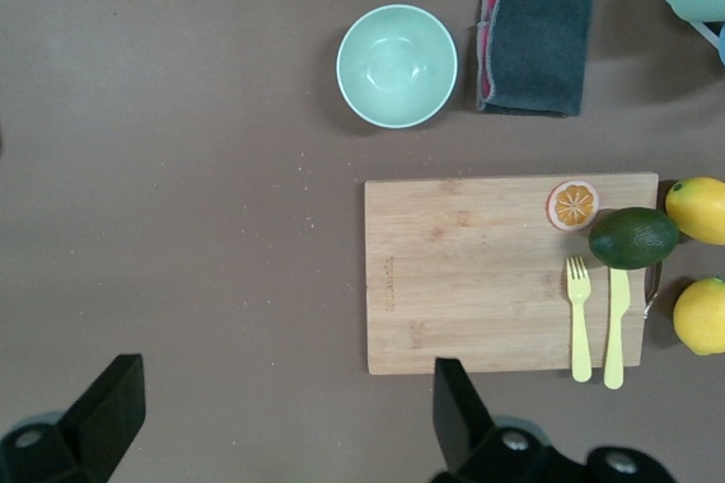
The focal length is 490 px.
Judging by the image, how wide do you think the green bowl is? (Unit: mm) Tell me briefly.
120mm or so.
How long would a straight line from the green bowl located at [397, 61] to the wooden cutting board located at [466, 254] be? (Unit: mm) Tell me briefly.
About 232mm.
